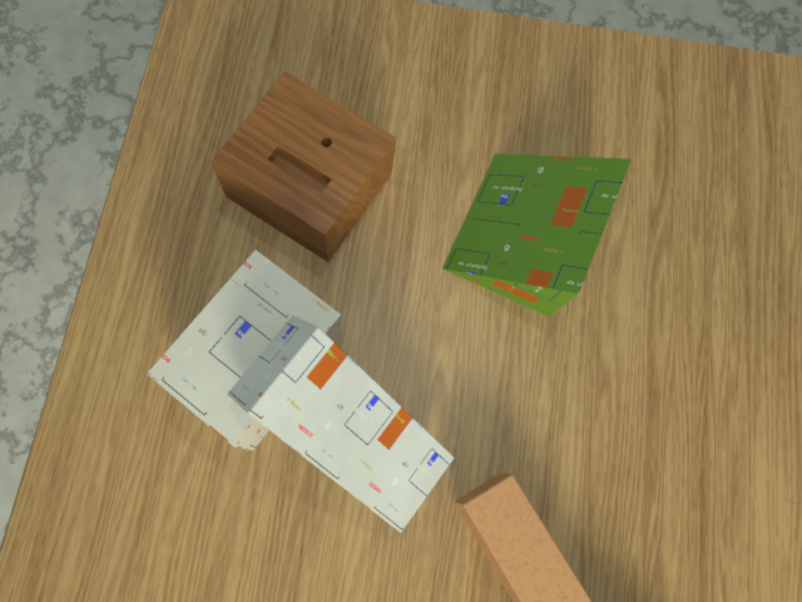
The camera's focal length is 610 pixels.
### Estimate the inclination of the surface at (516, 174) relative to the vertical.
55 deg.

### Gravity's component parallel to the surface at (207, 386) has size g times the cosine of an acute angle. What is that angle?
90 deg.

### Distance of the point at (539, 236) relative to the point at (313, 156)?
6 inches.

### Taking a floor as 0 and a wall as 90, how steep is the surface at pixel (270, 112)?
0 deg.

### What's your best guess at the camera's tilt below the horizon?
74 deg.

